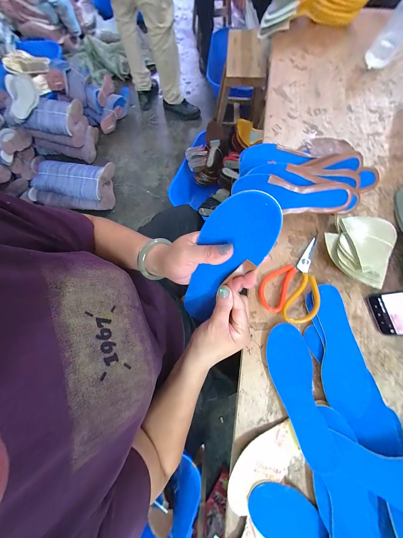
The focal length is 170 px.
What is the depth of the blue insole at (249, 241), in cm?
22.4
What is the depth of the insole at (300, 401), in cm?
30.8
